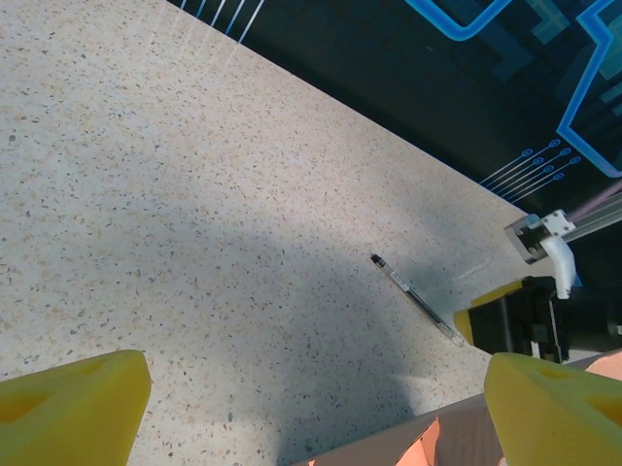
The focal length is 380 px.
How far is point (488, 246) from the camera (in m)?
0.589
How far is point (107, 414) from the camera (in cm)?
7.7
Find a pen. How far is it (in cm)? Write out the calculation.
Location: (416, 299)
Edges: (372, 255), (462, 345)
Size in pixels = sqrt((462 - 372)^2 + (345 - 255)^2) = 127 px
Real size: about 14.4 cm
Depth = focal length * real size / size in pixels = 380 * 14.4 / 127 = 43.1 cm
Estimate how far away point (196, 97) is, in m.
0.366
